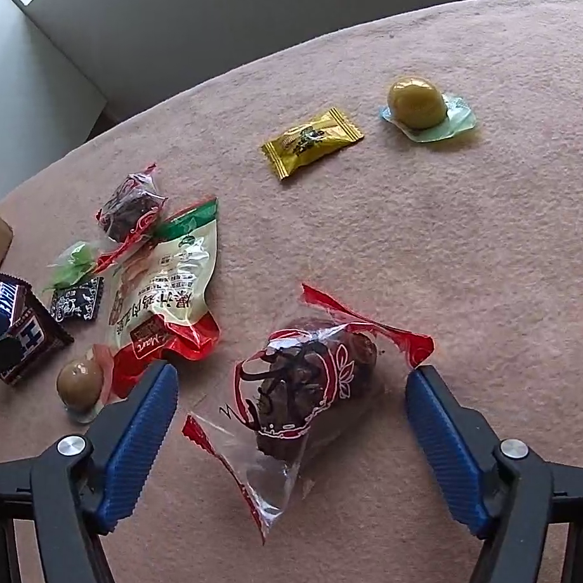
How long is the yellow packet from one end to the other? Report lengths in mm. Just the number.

47

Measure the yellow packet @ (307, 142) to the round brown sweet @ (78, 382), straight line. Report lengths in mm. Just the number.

166

